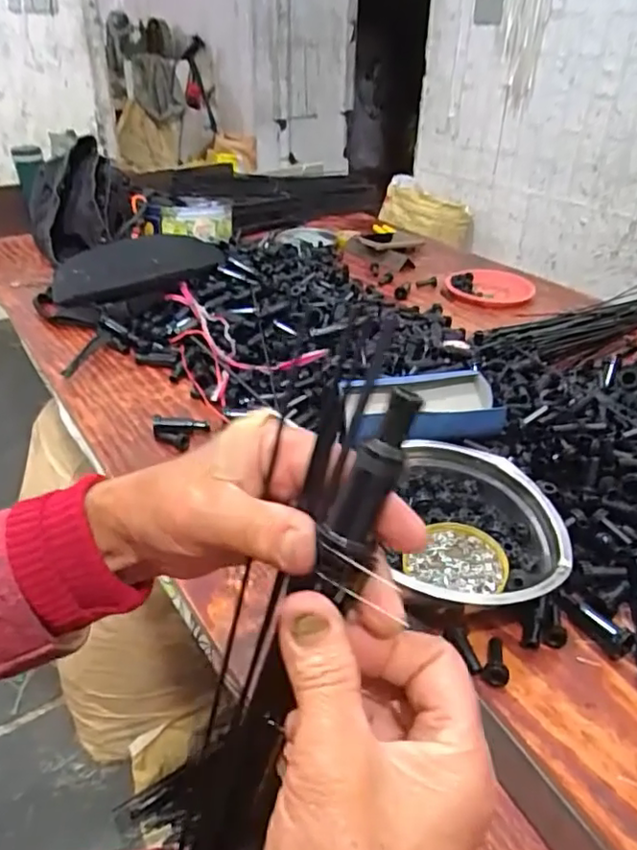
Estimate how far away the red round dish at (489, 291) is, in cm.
112.3
